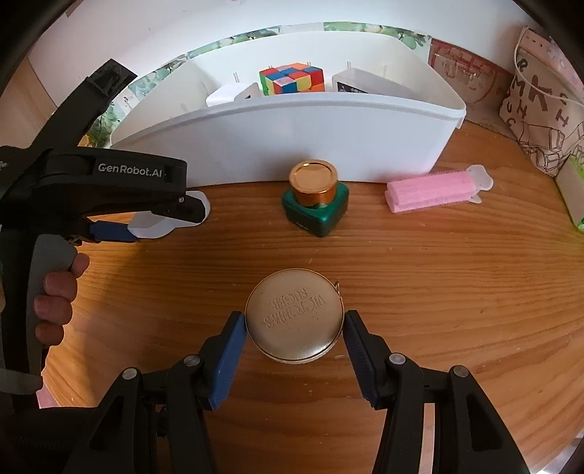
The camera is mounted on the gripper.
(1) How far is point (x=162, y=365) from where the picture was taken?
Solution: 0.140 m.
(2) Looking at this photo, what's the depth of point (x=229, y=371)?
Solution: 0.080 m.
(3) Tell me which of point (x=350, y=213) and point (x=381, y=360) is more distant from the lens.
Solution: Point (x=350, y=213).
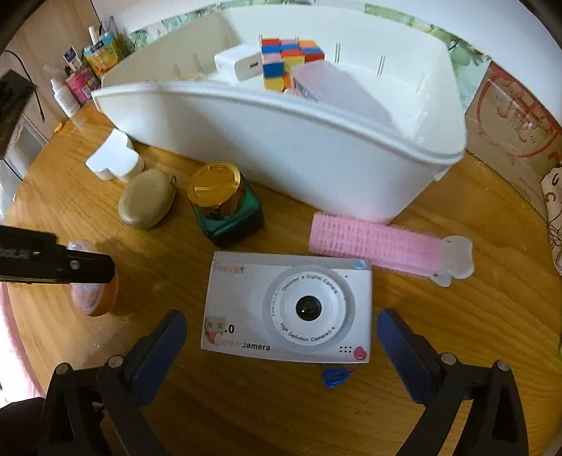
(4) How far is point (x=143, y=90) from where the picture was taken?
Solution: 0.106 m.
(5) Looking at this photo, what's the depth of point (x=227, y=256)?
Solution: 0.121 m.
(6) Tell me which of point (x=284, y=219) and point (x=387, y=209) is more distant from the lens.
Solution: Point (x=284, y=219).
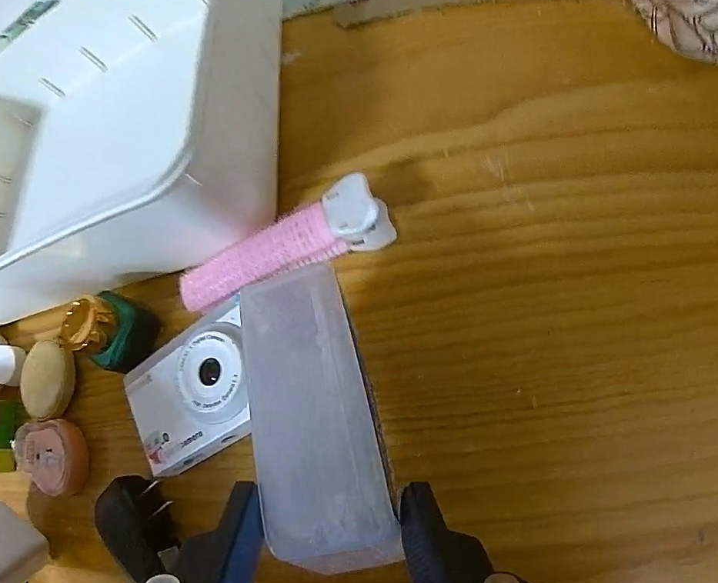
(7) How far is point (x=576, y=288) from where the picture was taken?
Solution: 0.187 m.
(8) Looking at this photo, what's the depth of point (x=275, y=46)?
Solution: 0.262 m.
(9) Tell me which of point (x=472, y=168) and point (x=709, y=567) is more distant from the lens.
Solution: Point (x=472, y=168).
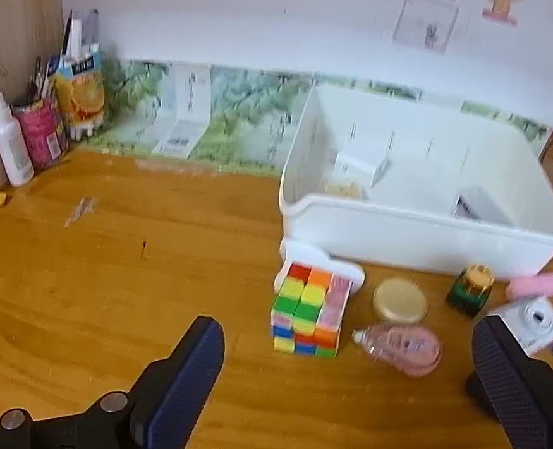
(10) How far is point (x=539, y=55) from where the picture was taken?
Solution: 0.402 m.
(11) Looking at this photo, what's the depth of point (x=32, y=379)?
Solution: 0.284 m.
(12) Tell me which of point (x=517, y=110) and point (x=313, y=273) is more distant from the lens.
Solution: Point (x=517, y=110).
